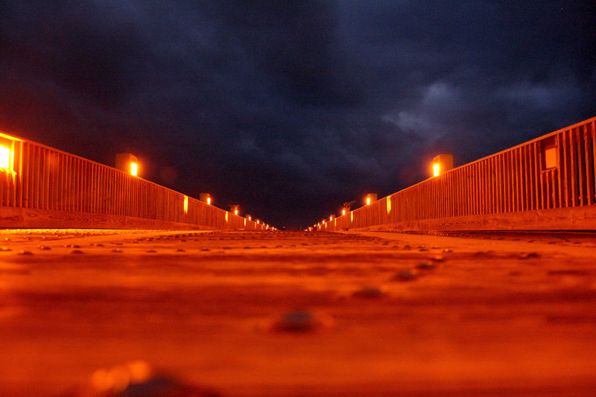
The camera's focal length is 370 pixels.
[INFO] the point at (26, 199) z-depth (meters): 4.67
[INFO] greater camera distance (the wooden plank @ (581, 165), the point at (16, 152)): point at (16, 152)
[INFO] camera depth of the point at (574, 197) (meters): 3.98
[INFO] the point at (50, 169) depth (from camera) (meters): 5.16
[INFO] 3D dist the wooden plank @ (581, 165) to the point at (50, 169) (meters): 6.65
[INFO] Euclidean the point at (26, 199)–the point at (574, 197) (meters): 6.50
